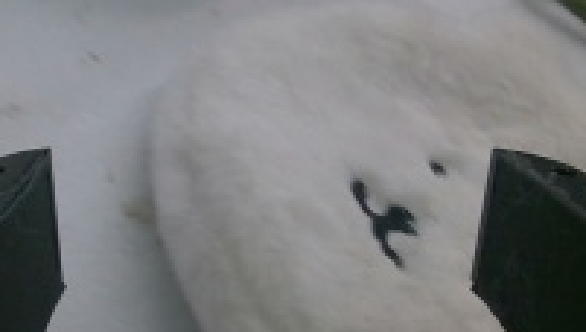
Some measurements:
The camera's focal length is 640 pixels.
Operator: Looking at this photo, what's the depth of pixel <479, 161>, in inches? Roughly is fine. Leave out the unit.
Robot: 8
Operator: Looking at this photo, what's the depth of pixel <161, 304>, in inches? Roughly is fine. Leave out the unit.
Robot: 6
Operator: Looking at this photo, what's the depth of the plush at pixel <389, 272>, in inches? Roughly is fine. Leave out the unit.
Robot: 7
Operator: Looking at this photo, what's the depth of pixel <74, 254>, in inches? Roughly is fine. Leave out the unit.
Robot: 6
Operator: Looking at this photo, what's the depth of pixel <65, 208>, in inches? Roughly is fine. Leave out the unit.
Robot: 6
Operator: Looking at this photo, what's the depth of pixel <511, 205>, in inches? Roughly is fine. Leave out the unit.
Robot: 4
